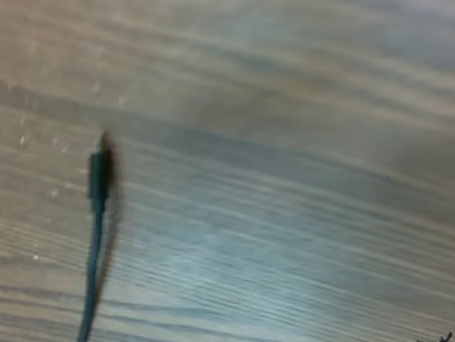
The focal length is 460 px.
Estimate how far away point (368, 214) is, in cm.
19.4
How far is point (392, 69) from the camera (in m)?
0.170
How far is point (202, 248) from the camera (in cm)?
21.9
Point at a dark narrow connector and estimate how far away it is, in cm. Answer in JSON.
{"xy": [101, 158], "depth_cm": 20.8}
